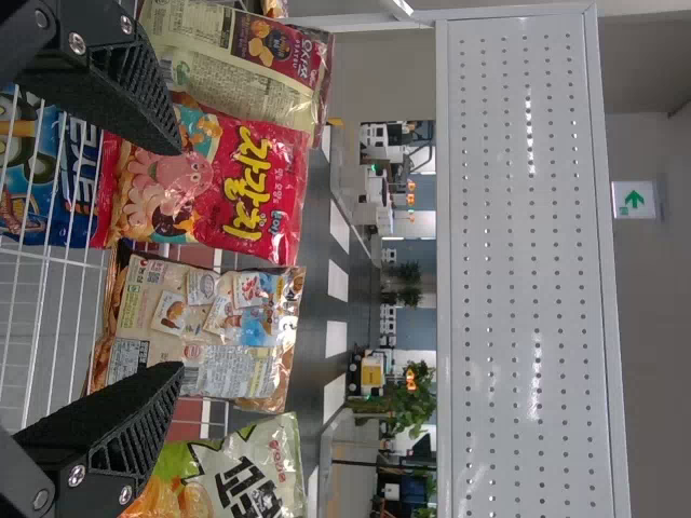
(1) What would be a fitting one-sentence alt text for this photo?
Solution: A sideways view of a gripper near bags of snacks on a wire rack, beside a perforated metal panel.
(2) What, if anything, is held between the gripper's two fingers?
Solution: Nothing
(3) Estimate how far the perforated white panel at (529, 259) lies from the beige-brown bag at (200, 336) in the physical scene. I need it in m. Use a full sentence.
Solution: Between the beige-brown bag at (200, 336) and the perforated white panel at (529, 259), the distance is 0.366 m.
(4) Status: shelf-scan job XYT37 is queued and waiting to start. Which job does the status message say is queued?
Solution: Job XYT37
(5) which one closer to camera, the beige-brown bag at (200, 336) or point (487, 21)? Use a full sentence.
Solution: Measured from the camera, the closer of the beige-brown bag at (200, 336) and point (487, 21) is the beige-brown bag at (200, 336).
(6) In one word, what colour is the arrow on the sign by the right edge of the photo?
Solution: Green
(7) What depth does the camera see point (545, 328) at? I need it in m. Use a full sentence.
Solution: Relative to the camera, point (545, 328) sits at a depth of 0.457 m.
